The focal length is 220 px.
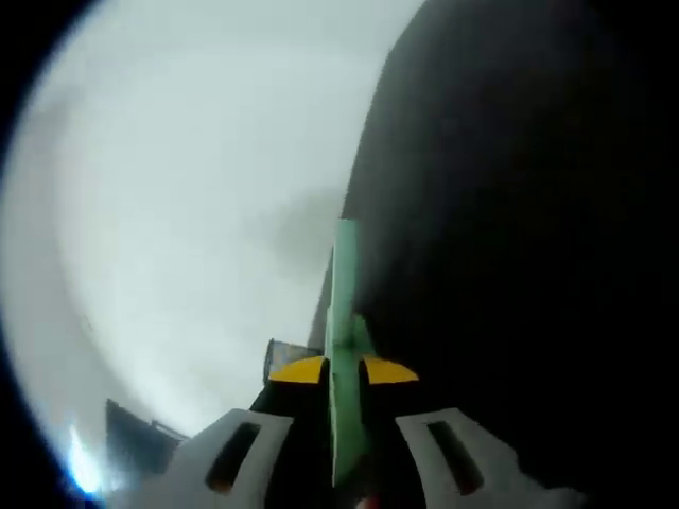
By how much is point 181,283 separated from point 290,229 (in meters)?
0.407

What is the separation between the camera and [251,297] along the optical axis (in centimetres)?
61.7

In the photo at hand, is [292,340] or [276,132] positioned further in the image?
[292,340]

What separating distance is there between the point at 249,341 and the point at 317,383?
0.713 meters

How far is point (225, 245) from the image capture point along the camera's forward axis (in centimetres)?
54.8

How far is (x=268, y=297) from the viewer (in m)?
0.622

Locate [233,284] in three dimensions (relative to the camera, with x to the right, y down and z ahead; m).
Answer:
(-0.311, 0.080, 0.596)

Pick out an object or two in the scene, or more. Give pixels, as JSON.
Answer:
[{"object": "green handle", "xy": [344, 349]}]

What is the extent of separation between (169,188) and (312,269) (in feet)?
1.563

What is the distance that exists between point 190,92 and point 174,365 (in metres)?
1.064

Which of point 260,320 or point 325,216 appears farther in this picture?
point 260,320

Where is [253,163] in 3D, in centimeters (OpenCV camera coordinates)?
(-21.1, -22.4, 47.5)

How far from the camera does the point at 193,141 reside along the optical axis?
1.398 ft

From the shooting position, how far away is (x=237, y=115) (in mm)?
418

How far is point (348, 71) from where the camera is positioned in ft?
1.301

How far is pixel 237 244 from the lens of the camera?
21.68 inches

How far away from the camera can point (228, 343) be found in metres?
0.681

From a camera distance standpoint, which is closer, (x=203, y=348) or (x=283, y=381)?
(x=283, y=381)
